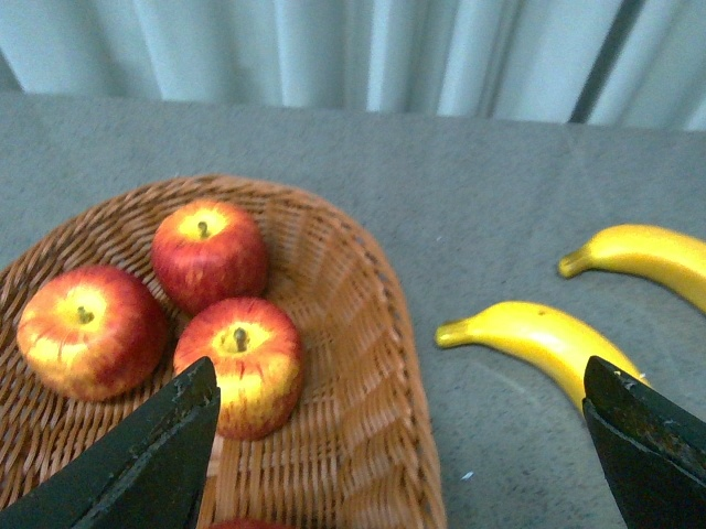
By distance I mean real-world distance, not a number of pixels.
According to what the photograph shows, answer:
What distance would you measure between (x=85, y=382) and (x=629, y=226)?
39.6cm

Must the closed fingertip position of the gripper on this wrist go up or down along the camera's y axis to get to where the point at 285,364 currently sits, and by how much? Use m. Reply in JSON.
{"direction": "down", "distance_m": 0.025}

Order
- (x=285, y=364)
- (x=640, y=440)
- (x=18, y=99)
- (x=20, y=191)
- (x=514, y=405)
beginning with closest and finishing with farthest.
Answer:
1. (x=640, y=440)
2. (x=285, y=364)
3. (x=514, y=405)
4. (x=20, y=191)
5. (x=18, y=99)

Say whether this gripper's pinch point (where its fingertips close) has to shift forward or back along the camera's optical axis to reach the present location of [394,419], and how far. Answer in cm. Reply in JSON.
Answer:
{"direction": "forward", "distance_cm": 11.4}

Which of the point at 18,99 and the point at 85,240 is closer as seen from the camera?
the point at 85,240

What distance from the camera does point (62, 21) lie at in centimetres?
46.2

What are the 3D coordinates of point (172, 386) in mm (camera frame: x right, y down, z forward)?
(-35, 22, 85)

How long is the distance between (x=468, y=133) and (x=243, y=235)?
13.08 inches

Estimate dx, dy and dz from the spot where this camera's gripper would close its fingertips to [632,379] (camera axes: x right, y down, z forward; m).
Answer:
(0.048, 0.001, -0.013)

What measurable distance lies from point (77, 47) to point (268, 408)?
0.491 metres

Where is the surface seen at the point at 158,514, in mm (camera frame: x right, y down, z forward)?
(-33, 41, 73)

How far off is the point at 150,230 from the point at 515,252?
0.944ft

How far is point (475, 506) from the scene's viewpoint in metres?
0.243

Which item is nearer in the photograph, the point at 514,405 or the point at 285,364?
the point at 285,364

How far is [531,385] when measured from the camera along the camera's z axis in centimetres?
29.2

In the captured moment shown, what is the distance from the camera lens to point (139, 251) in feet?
1.015

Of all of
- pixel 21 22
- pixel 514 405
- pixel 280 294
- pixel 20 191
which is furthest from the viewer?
pixel 21 22

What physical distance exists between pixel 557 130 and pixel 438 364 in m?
0.359

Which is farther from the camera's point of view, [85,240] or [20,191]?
[20,191]

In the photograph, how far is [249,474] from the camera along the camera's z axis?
0.240 meters

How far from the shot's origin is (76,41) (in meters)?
0.481

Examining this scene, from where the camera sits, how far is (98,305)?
0.229 meters

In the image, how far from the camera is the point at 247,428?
22.4 centimetres

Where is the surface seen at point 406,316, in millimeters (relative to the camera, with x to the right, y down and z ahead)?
(30, 25, 245)

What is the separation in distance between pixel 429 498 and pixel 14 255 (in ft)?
1.178

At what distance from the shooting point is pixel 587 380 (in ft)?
0.320

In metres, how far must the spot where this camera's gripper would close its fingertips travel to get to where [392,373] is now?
0.132
